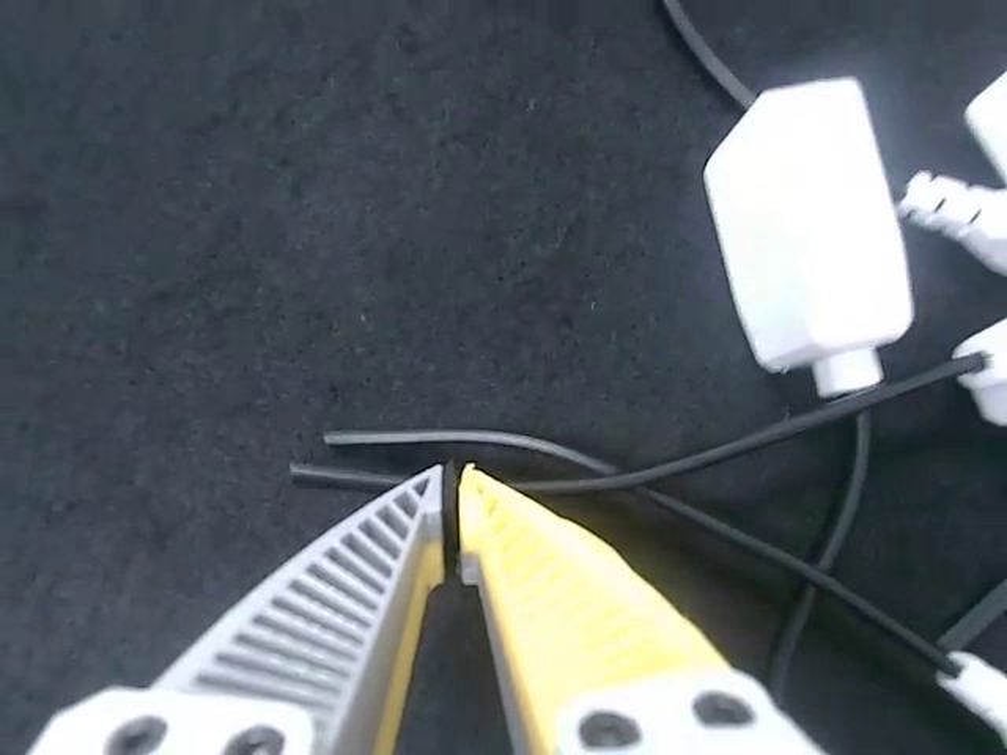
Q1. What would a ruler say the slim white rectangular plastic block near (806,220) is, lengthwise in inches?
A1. 2.3

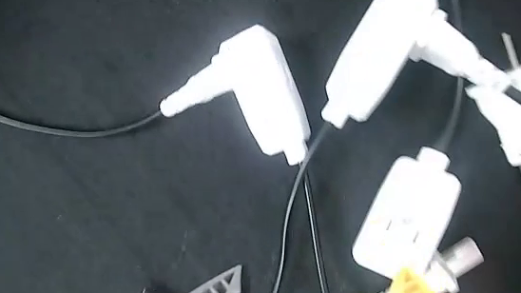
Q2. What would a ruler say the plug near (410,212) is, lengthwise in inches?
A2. 2.2

